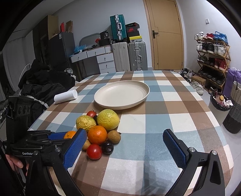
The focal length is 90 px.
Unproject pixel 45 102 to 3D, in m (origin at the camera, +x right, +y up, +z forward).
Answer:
(-0.658, 0.015, 0.558)

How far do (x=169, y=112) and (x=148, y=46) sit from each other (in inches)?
101.08

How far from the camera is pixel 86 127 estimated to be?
0.20 metres

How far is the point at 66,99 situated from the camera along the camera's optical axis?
1.272ft

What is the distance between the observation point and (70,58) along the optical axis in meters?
1.78

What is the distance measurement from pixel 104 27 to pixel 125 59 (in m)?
1.20

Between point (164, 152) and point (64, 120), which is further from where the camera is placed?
point (64, 120)

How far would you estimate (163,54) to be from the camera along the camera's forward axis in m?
2.27

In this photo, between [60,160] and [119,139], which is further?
[119,139]

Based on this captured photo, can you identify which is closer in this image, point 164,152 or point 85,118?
point 164,152

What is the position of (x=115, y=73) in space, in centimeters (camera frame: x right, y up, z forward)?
(-6.9, 22.8, 66.2)

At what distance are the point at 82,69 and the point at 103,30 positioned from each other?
1.22 metres

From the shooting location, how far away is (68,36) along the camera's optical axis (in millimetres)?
1576

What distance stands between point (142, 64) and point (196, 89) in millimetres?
1209

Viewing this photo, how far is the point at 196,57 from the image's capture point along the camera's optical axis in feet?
5.61

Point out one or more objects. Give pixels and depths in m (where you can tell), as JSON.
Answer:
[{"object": "cream plate", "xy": [103, 104]}, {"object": "white roll", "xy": [65, 96], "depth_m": 0.380}, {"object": "dark plum-like fruit", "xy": [107, 148], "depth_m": 0.161}]

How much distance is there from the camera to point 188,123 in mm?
198

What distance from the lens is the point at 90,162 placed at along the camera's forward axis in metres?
0.15
